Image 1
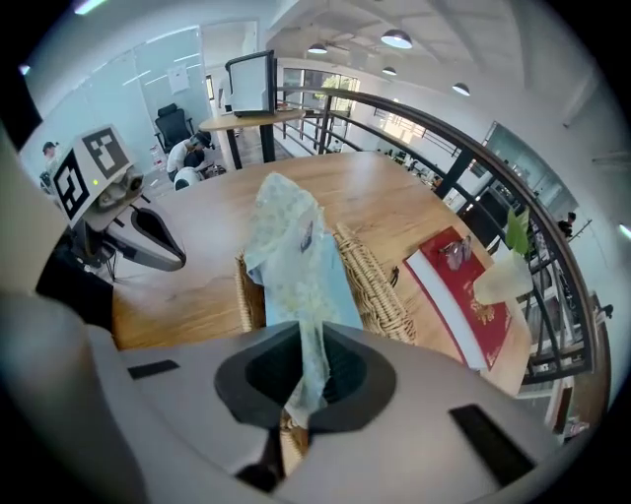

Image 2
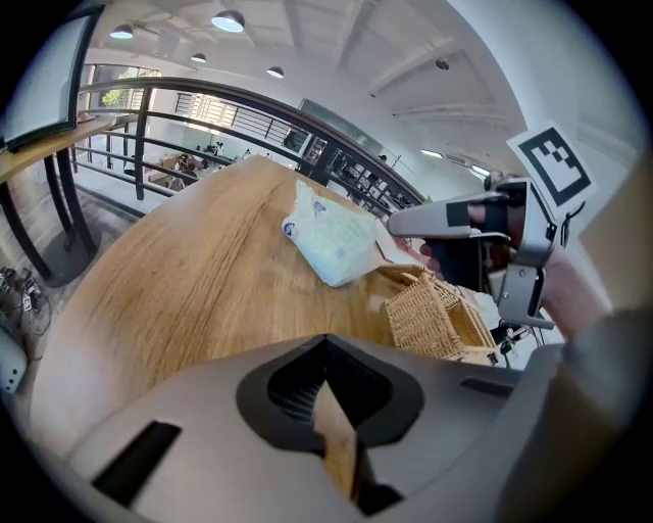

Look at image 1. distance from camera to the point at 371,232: 30.7 centimetres.
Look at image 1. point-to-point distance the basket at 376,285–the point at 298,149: 260.7 centimetres.
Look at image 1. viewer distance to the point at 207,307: 19.8 centimetres.
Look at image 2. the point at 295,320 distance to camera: 15.8 centimetres.
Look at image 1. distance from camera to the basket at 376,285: 14.5 centimetres.
